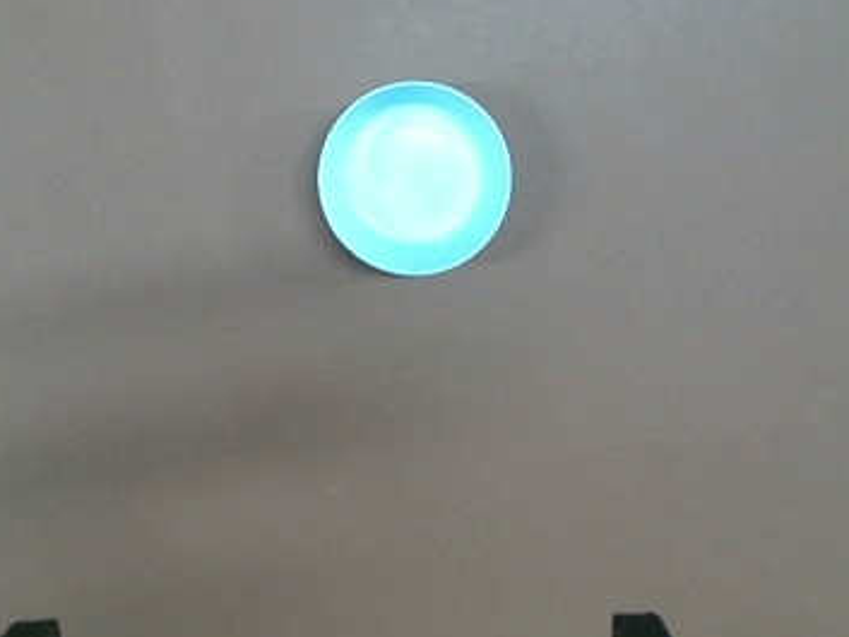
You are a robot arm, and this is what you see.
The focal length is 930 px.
The blue bowl at [417, 176] is approximately 12.5cm in width.
Along the camera's viewing axis, the blue bowl at [417, 176] is 60.9cm out.
